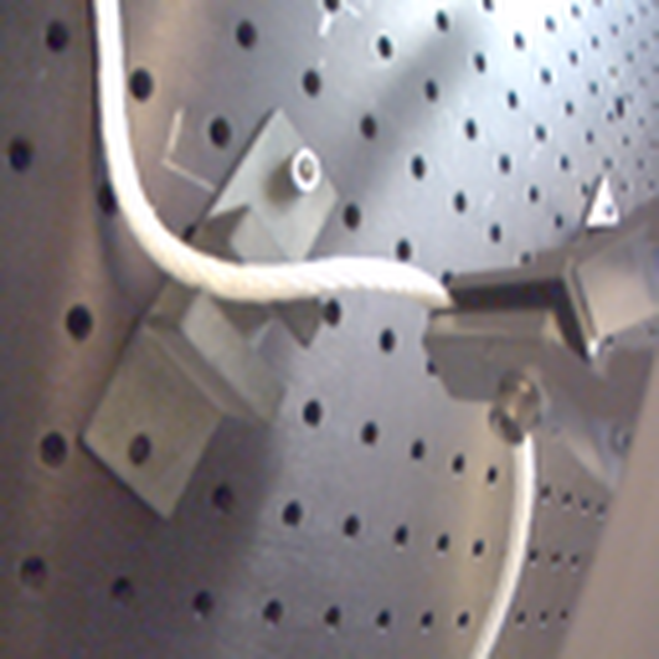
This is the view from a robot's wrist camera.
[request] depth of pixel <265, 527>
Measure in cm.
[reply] Approximately 16.0 centimeters
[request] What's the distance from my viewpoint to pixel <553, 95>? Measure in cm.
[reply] Approximately 25.0 centimeters
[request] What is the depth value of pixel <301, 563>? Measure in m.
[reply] Approximately 0.168 meters
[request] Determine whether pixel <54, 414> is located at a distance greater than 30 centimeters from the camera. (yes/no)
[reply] No
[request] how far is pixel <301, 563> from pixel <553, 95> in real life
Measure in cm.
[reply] Approximately 20.8 centimeters
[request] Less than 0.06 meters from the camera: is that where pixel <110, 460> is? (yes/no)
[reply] No
